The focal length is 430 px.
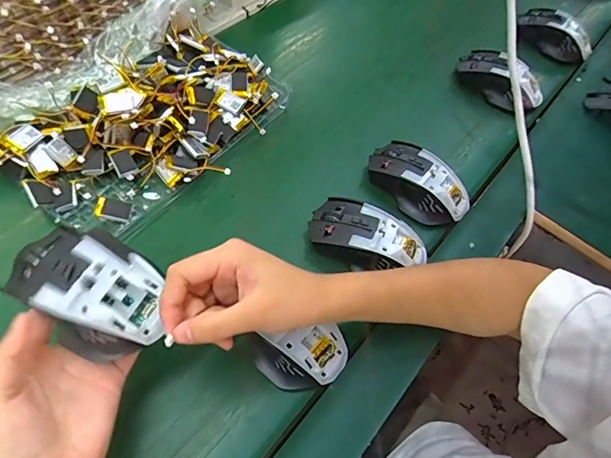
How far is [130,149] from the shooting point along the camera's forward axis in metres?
0.455

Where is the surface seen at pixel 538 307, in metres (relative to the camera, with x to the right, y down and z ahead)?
(0.190, 0.064, 0.349)

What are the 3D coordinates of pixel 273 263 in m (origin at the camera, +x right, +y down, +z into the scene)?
(-0.022, 0.023, 0.299)

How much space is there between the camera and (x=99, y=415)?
283 mm

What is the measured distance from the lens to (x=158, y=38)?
495 mm

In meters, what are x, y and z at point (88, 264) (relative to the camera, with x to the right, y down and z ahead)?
(-0.141, 0.023, 0.285)

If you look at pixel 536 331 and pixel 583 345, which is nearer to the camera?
pixel 583 345

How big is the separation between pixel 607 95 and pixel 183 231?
552 mm

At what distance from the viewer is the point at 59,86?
1.511 ft

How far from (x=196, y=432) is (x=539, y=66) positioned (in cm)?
65.4

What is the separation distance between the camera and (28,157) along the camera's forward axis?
43.2 centimetres

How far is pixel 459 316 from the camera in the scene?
36.3 cm

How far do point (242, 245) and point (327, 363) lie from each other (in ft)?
0.454

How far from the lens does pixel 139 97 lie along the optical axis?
44.6cm

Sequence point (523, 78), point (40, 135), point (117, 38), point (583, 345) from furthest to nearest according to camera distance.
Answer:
1. point (523, 78)
2. point (117, 38)
3. point (40, 135)
4. point (583, 345)

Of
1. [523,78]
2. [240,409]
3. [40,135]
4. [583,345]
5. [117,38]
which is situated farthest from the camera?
[523,78]

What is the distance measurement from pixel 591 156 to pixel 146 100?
52.1 centimetres

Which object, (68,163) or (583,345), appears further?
(68,163)

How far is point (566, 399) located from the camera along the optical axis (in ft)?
1.137

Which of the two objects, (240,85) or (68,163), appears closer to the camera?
(68,163)

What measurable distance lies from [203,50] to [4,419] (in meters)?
0.404

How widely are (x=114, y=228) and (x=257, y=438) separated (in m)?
0.235

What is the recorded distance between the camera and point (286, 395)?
0.355 m
